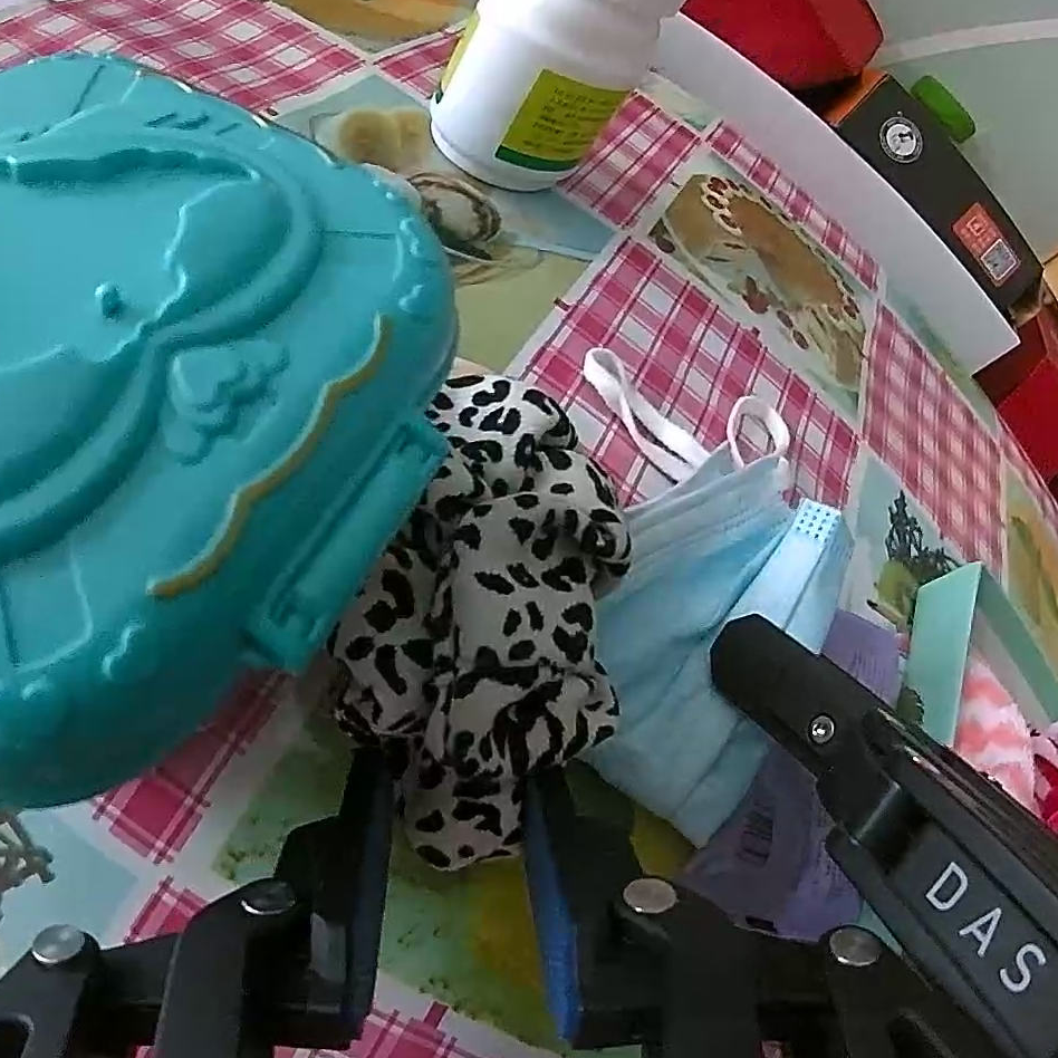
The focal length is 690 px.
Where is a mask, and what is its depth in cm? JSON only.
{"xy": [720, 548], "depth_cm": 14.9}
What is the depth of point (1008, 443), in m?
0.31
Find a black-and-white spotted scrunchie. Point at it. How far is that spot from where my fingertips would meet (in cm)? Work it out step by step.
Where the fingertips would meet: at (446, 772), depth: about 13.1 cm
Black-and-white spotted scrunchie: at (479, 684), depth: about 9.9 cm
Ahead = object depth - fingertip depth = 9.9 - 13.1 = -3.2 cm
Right of the fingertips: about 0.5 cm
Down from the fingertips: about -2.2 cm
Distance = sqrt(ahead^2 + right^2 + down^2) = sqrt((-3.2)^2 + 0.5^2 + (-2.2)^2) = 3.9 cm
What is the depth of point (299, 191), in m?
0.06
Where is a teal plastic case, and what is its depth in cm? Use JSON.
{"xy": [50, 432], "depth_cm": 4.5}
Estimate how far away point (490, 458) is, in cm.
11.3
